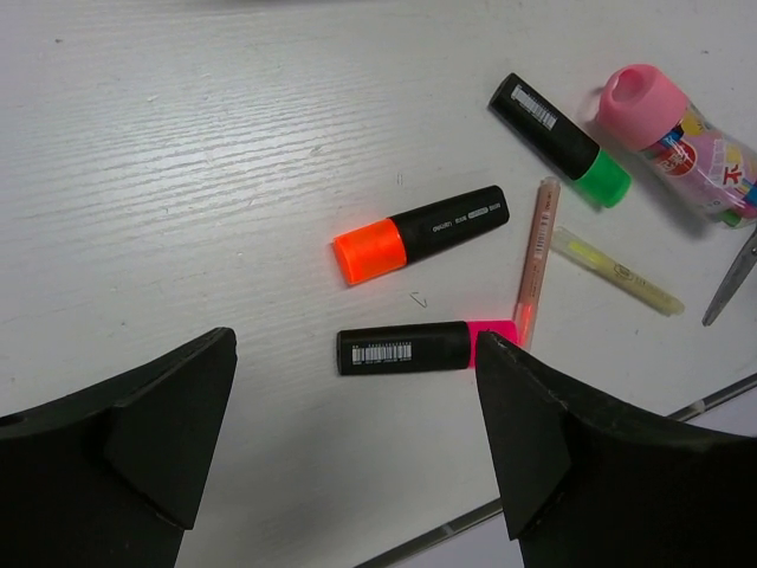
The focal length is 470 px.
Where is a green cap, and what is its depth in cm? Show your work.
Pixel: (606, 182)
Edge pixels: (590, 196), (618, 165)
Size in pixels = √((618 − 590)² + (196 − 165)²) = 42 px
True size ≈ 2.5 cm
Distance = focal length × true size ÷ size in pixels = 470 × 2.5 ÷ 42 = 28.0 cm
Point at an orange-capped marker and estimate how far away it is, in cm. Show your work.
Pixel: (376, 249)
Edge pixels: (413, 209), (430, 253)
Size in pixels = √((430 − 413)² + (253 − 209)²) = 47 px
True size ≈ 2.5 cm
Distance = focal length × true size ÷ size in pixels = 470 × 2.5 ÷ 47 = 25.0 cm
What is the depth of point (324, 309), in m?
0.247
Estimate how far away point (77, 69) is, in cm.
20.8
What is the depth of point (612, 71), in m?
0.306
